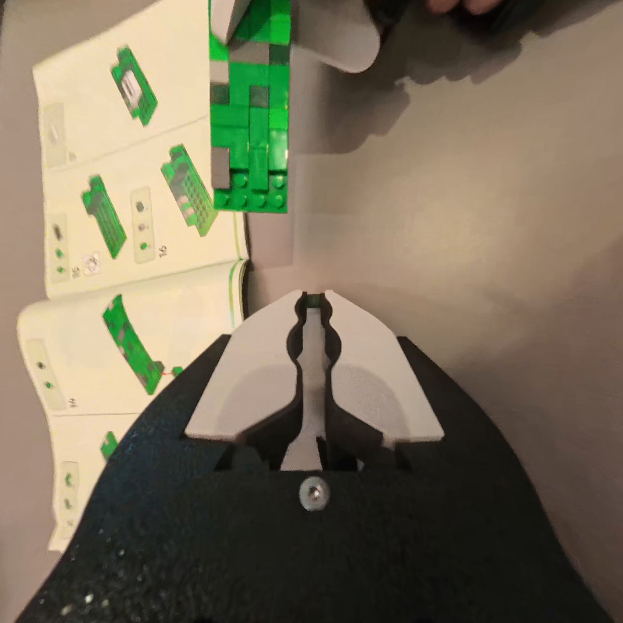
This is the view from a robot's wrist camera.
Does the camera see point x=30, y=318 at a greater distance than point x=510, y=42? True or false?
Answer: true
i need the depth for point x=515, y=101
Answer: 0.133 m
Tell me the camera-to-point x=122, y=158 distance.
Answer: 0.196 m
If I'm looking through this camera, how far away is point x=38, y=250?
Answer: 0.217 m
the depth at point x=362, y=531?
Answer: 0.045 m
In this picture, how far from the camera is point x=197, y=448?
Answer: 0.060 m
